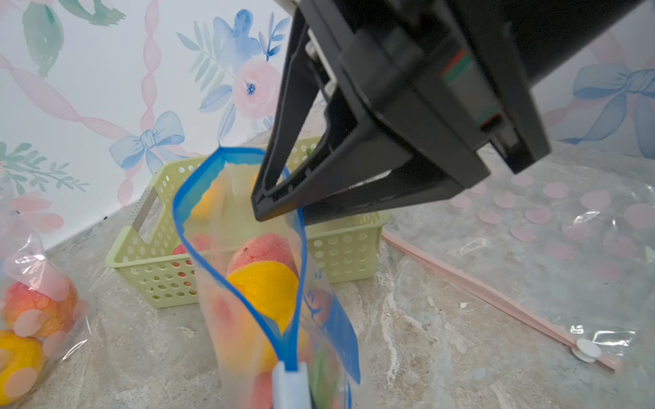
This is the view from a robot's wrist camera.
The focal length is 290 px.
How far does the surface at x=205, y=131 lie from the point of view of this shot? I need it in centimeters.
About 60.6 cm.
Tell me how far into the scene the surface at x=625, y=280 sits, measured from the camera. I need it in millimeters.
About 307 mm.
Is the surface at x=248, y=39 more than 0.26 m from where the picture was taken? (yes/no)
Yes.
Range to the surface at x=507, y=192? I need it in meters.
About 0.424 m.
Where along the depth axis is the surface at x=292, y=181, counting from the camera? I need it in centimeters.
About 11.4 cm.
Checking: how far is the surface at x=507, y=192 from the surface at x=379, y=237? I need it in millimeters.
About 236 mm.
